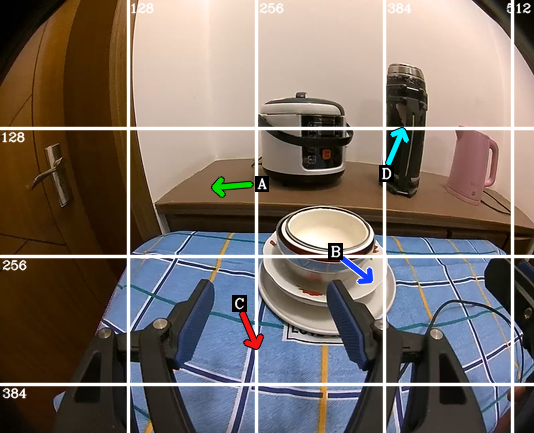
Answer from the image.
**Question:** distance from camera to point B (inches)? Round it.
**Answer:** 9in

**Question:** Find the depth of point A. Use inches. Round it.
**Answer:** 19in

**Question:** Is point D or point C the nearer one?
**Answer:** point C

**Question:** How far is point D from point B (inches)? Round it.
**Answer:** 14in

